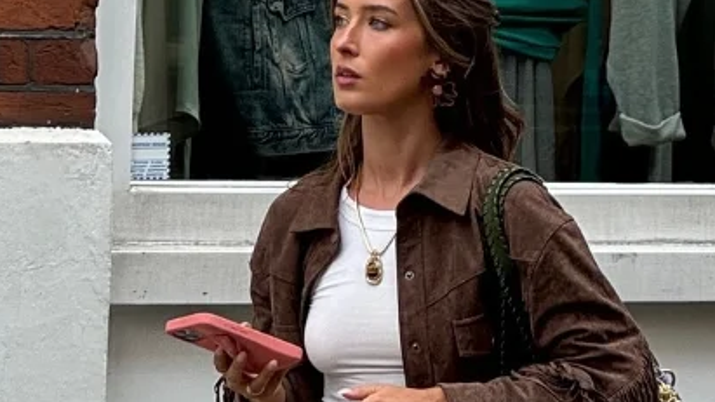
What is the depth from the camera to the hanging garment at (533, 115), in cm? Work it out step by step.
Opposite edges: (526, 57), (531, 171)
Physical size parallel to the image plane ≈ 28.5 cm
Apparent size = √((531 − 526)² + (171 − 57)²) = 114 px
Focal length ≈ 2840 px
Distance = focal length × physical size ÷ apparent size = 2840 × 28.5 ÷ 114 = 710.0 cm
